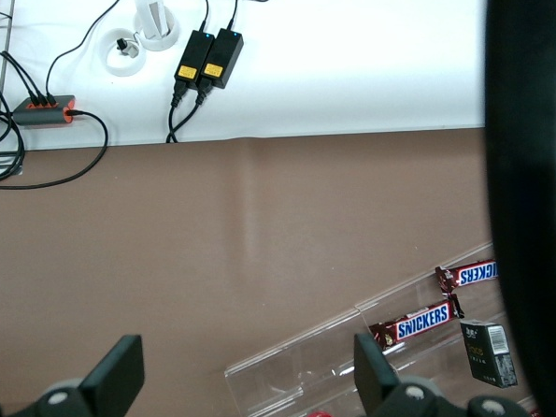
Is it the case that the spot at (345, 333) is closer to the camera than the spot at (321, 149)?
yes
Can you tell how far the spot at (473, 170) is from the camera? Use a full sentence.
Relative to the camera, the spot at (473, 170) sits at a depth of 64.2cm.
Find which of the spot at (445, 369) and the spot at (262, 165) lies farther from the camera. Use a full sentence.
Looking at the spot at (445, 369) and the spot at (262, 165), the one further back is the spot at (262, 165).
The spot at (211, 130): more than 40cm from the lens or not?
yes
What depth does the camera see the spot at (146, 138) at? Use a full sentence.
From where the picture was taken, the spot at (146, 138) is about 66.2cm away.
